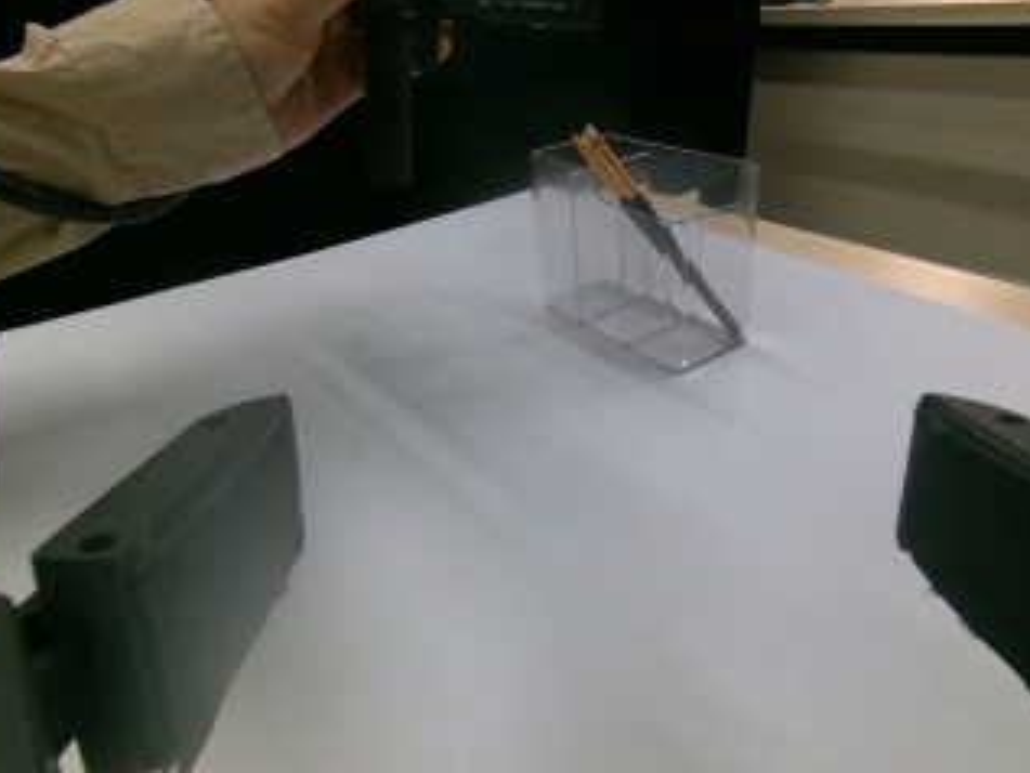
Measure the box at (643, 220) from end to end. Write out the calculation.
Real span ≈ 12.7 cm
Edges: (643, 144), (643, 355)
Span in pixels = 355 − 144 = 211 px
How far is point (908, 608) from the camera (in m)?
0.234
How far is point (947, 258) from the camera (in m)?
1.470
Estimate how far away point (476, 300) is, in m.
0.491
